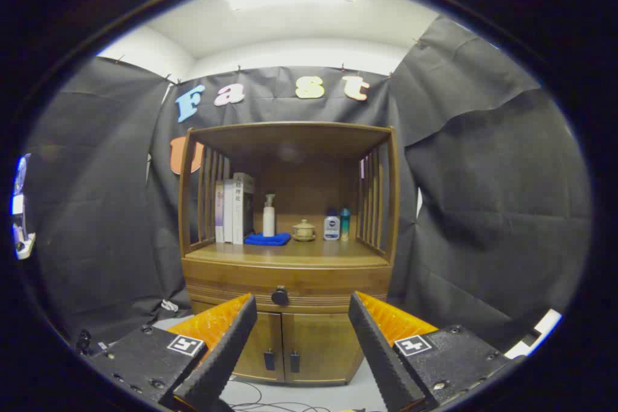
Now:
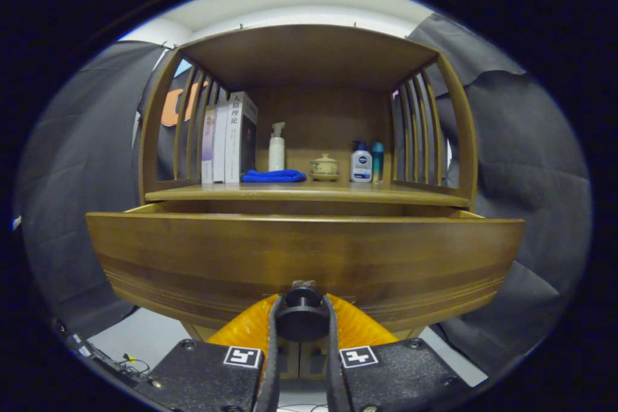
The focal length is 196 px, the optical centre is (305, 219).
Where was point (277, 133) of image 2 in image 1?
[269, 203]
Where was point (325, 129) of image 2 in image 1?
[305, 197]
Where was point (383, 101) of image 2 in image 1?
[355, 168]
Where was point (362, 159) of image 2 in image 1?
[331, 223]
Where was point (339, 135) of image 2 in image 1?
[316, 202]
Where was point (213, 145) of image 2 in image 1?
[224, 215]
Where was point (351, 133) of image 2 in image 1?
[326, 200]
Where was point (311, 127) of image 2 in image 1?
[295, 196]
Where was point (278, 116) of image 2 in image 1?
[269, 185]
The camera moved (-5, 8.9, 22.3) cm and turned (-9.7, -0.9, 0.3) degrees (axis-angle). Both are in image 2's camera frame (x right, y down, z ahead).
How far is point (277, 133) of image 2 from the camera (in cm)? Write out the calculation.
In image 1: (269, 203)
Lens distortion: too large to triangulate
Depth ≈ 52.6 cm
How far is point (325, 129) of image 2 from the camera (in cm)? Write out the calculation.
In image 1: (305, 197)
Lens distortion: too large to triangulate
Depth ≈ 55.9 cm
